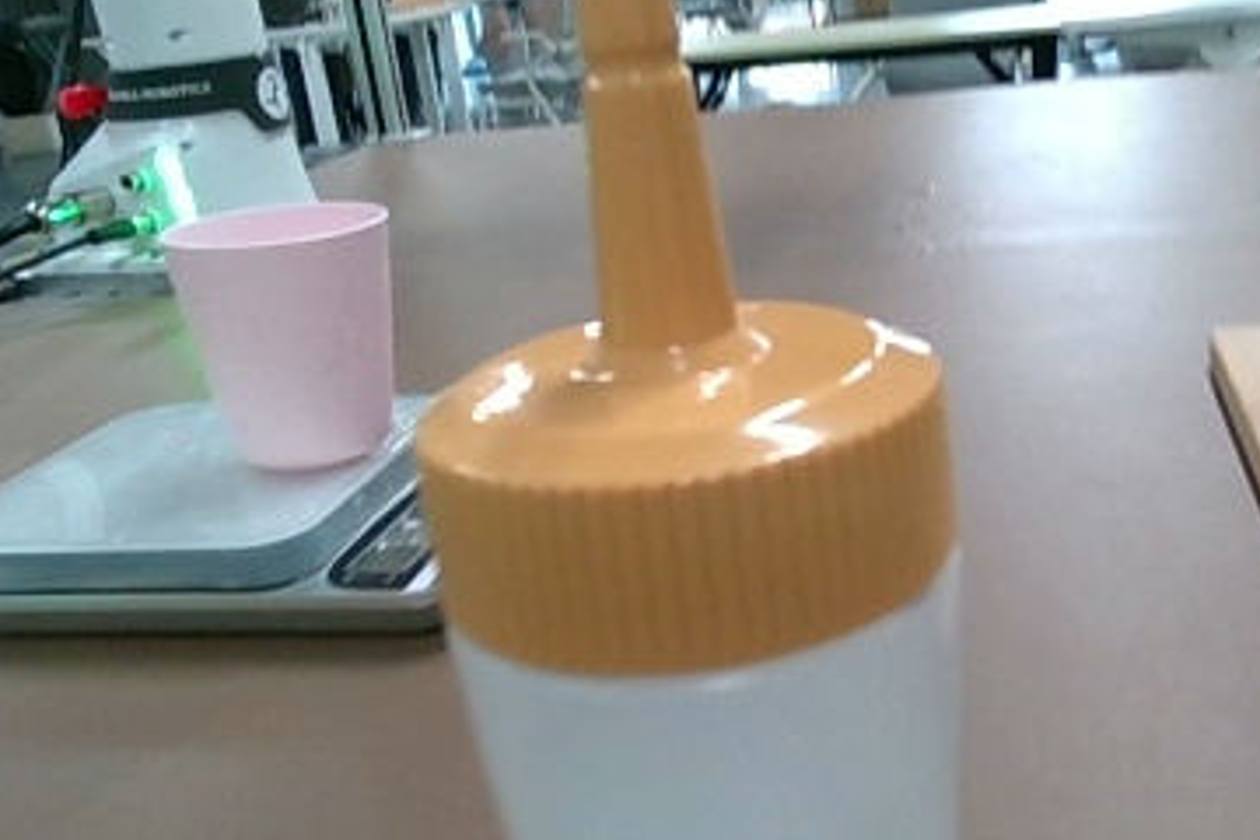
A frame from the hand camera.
After a horizontal flip of the image, would the bottle at (687,498) sit on the left side of the cup?
=> yes
If you average the pixel positions of the bottle at (687,498) and the cup, is the result to the right or left of the cup?
=> right
To drag a selection box from the center of the cup to the center of the bottle at (687,498) in top-origin pixel coordinates, would the y displacement be negative or positive?
=> positive
Would it be incorrect to say the bottle at (687,498) sits farther from the lens than the cup?
=> yes
Sorting items by how far they are from the camera, closest first, does the cup come after the bottle at (687,498)?
=> yes
